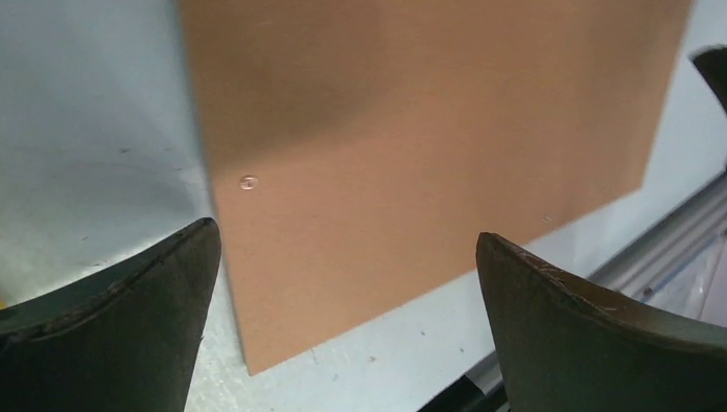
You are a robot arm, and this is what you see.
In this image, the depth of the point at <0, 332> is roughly 2.6 inches.
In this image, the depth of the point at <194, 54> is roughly 5.1 inches.
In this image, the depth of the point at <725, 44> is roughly 12.8 inches.
